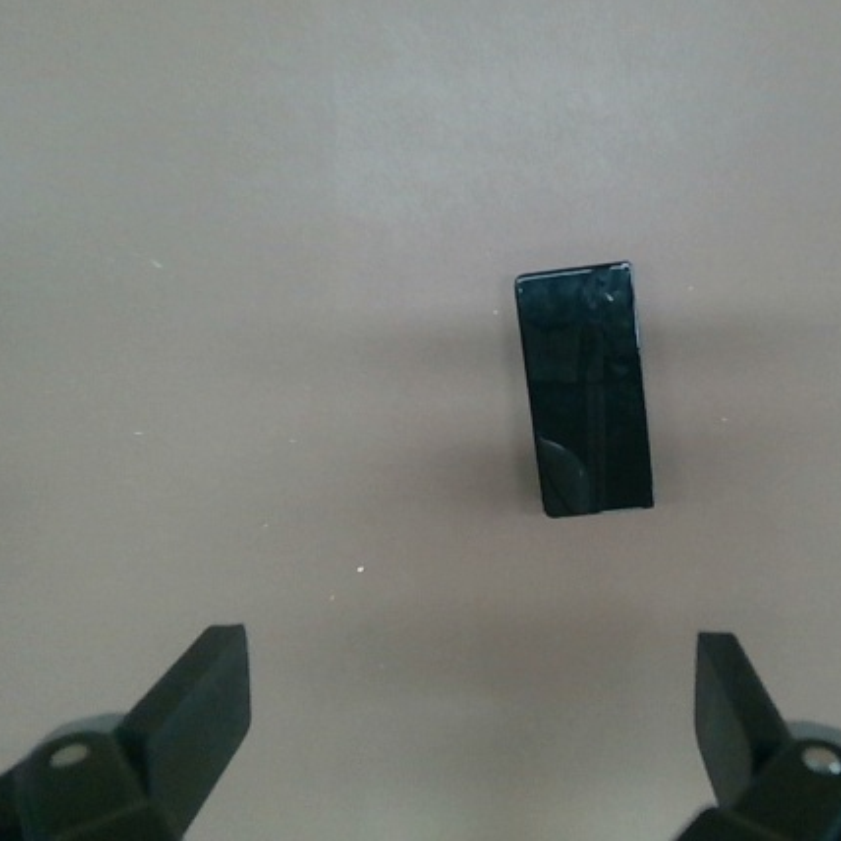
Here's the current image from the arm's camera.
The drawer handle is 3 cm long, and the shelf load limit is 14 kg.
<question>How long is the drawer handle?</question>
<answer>3 cm</answer>
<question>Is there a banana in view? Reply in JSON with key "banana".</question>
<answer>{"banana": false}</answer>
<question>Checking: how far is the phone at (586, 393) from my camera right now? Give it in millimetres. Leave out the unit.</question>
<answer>472</answer>
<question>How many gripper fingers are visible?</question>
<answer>Two gripper fingers are visible.</answer>
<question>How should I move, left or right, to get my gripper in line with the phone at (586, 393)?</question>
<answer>right</answer>
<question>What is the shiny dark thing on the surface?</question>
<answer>It is a glossy black rectangular object that looks like a phone.</answer>
